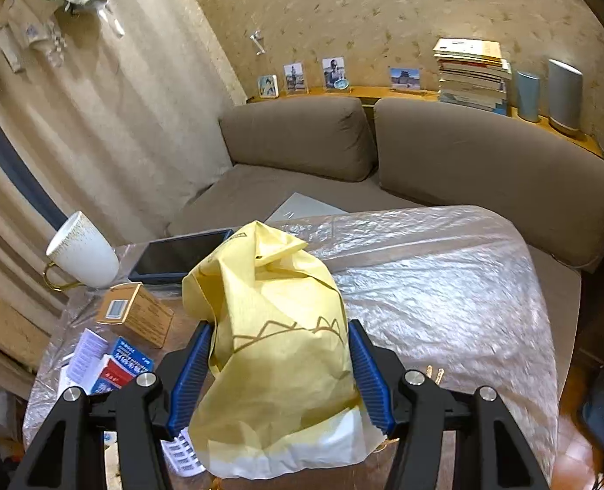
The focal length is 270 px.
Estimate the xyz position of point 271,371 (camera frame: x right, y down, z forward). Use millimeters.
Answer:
(-10, 45, 88)

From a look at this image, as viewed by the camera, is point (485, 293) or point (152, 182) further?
point (152, 182)

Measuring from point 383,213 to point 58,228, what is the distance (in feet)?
4.614

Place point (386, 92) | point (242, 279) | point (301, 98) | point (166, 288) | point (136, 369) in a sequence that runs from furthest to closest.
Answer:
point (301, 98) > point (386, 92) > point (166, 288) > point (136, 369) > point (242, 279)

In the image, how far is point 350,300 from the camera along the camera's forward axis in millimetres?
220

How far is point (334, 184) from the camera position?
112.4 cm

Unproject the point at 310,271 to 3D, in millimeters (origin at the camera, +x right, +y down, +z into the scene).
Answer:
(4, 12, 121)

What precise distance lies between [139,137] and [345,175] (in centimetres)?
104.8

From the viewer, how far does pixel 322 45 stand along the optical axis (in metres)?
0.986

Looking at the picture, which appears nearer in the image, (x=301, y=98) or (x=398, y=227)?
(x=398, y=227)

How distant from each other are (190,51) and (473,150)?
1.481 m

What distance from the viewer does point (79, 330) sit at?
1.041ft

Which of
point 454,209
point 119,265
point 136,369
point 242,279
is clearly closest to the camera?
point 242,279

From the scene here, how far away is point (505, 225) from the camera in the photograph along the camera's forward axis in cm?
21.3

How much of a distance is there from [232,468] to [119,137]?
146.3 centimetres

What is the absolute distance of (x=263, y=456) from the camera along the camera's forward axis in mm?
87

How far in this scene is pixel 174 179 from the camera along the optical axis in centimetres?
136.3

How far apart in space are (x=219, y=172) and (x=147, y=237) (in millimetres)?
589

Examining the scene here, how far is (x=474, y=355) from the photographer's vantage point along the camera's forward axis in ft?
0.508

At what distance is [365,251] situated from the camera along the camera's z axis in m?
0.247

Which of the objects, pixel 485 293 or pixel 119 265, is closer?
pixel 485 293

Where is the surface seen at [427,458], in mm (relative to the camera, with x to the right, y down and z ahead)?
(31, 49, 43)

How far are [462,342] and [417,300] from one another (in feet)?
0.171
